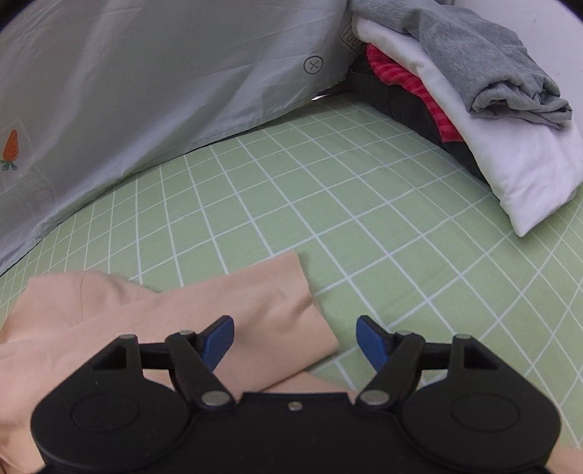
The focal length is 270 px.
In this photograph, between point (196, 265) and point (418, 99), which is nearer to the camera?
point (196, 265)

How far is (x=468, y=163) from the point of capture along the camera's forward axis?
242mm

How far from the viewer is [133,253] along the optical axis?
0.782 feet

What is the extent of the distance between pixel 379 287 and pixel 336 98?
0.368 metres

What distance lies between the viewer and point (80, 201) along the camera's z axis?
1.000ft

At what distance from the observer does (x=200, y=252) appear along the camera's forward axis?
0.749 ft

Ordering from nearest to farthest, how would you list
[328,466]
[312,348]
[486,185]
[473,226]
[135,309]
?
[328,466] < [312,348] < [135,309] < [473,226] < [486,185]

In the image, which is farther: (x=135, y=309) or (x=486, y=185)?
(x=486, y=185)

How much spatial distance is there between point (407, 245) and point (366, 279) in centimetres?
4.9

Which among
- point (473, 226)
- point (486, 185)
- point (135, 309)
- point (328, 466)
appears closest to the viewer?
point (328, 466)

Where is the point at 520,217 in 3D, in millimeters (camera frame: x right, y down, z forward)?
(187, -30, 170)

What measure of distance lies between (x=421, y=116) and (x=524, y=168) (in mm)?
155

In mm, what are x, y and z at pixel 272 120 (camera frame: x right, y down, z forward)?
(-39, -200, 373)

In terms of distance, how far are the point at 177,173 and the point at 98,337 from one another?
0.746ft

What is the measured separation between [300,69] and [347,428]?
0.382m

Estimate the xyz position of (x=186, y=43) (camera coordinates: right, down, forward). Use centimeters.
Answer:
(-13.6, -25.7, 23.8)

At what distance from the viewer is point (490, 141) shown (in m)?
0.179

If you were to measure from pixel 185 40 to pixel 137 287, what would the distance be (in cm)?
29.1

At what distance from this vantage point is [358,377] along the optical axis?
151 mm

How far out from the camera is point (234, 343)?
0.566 ft

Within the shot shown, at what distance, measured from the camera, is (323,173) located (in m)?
0.278

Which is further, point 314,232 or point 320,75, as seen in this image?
point 320,75

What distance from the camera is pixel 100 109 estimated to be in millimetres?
244
